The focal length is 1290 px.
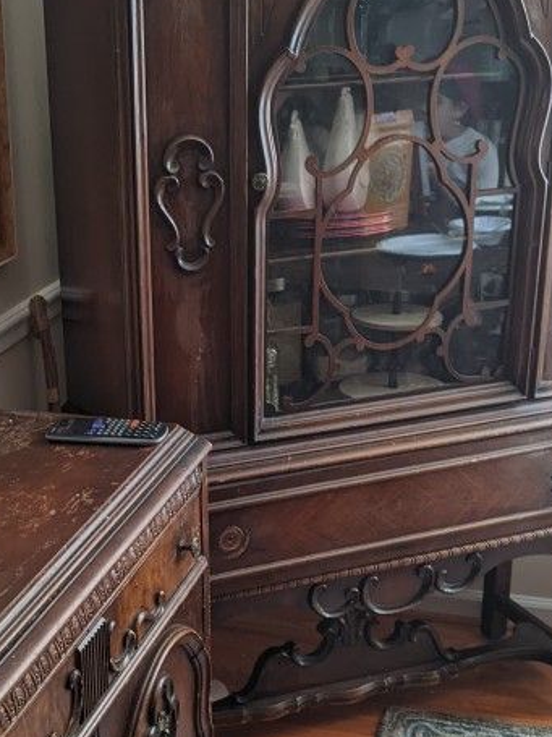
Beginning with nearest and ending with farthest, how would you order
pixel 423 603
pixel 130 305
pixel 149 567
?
pixel 149 567 → pixel 130 305 → pixel 423 603

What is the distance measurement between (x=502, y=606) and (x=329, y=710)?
1.60ft

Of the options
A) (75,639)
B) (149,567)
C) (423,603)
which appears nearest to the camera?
(75,639)

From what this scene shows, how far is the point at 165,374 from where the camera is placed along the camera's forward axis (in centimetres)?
204

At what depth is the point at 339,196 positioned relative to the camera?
2.15 metres

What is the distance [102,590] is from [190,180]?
0.90 meters

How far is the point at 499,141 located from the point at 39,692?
4.75 ft

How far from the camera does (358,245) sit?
2.19 metres

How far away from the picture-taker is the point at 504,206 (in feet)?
7.49

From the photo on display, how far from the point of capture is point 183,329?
80.2 inches

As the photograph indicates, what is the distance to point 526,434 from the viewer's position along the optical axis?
7.65 ft

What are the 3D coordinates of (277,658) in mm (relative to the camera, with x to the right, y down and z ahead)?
(4, 557, 2447)

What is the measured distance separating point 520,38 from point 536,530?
2.83ft

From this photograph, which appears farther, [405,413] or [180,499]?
[405,413]

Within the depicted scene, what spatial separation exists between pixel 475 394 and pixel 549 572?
0.86 meters

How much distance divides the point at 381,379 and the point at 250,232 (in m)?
0.39

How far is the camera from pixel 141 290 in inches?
77.7

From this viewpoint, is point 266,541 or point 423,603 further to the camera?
point 423,603

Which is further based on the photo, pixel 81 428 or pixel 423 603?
pixel 423 603

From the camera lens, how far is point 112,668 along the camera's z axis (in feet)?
4.30

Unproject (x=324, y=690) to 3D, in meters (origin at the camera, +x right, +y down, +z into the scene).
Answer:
(0.09, 0.62, 2.44)

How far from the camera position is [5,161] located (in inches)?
81.9

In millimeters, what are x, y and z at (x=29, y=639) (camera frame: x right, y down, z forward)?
(-212, 233, 1085)
